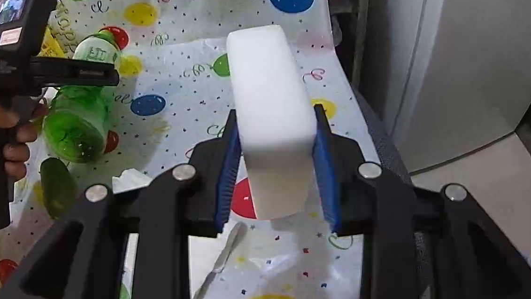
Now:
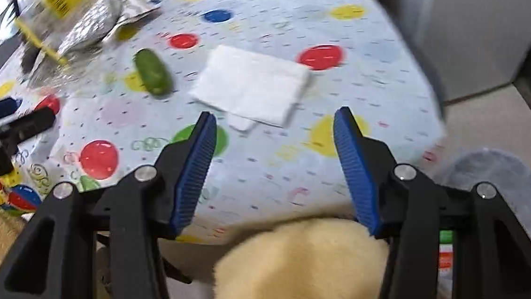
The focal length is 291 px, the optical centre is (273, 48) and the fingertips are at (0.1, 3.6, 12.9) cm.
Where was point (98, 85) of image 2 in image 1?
[13, 190]
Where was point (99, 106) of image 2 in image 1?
[11, 218]
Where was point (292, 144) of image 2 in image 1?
out of view
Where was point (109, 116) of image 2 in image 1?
[18, 234]
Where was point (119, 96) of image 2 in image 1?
[28, 209]
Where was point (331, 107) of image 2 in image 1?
[260, 282]
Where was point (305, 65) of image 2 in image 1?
[236, 212]
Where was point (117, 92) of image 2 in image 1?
[27, 204]
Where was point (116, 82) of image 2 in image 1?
[27, 190]
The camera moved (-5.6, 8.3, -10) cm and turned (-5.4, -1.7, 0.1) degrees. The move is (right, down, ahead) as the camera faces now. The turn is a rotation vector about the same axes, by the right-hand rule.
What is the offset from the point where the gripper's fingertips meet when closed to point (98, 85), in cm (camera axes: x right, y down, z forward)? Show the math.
Same point in image 1: (13, 190)
Lens distortion: too large to triangulate
Estimated depth ≈ 29.8 cm
Right of the camera ≈ -20.8 cm
Down from the camera ≈ 4.4 cm
Offset = (right, down, depth) − fingertips = (-20.8, 4.4, 29.8) − (0.1, 3.6, 12.9) = (-20.9, 0.8, 16.9) cm
Is that point where the fingertips would close? no
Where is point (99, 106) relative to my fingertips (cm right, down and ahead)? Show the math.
Same point in image 1: (11, 218)
Lens distortion: too large to triangulate
Estimated depth ≈ 27.5 cm
Right of the camera ≈ -19.2 cm
Down from the camera ≈ 6.4 cm
Offset = (right, down, depth) − fingertips = (-19.2, 6.4, 27.5) − (0.1, 3.6, 12.9) = (-19.3, 2.8, 14.6) cm
Is that point where the fingertips would close? no
